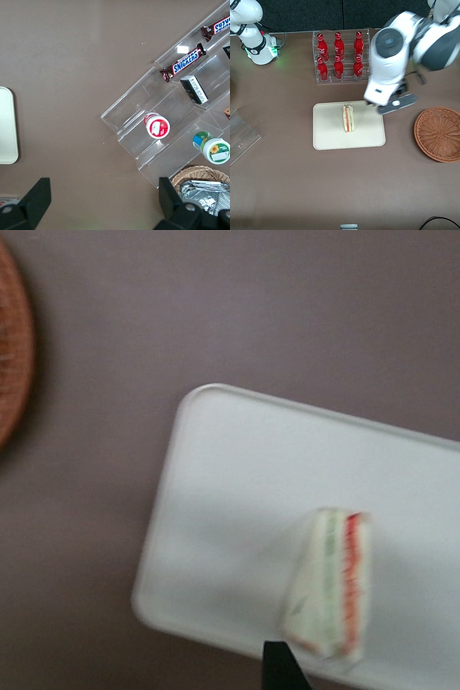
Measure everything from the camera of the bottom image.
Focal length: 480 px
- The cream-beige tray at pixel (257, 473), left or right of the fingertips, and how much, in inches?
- Should be 4.3 in to the right.
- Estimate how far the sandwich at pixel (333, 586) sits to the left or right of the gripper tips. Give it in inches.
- Roughly 7.0 in to the right.
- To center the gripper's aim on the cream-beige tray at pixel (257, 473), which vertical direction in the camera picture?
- Go up to aim at the cream-beige tray at pixel (257, 473).
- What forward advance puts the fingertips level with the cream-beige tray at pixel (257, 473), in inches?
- Estimated 12.7 in.
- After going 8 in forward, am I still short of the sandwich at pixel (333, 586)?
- Yes.
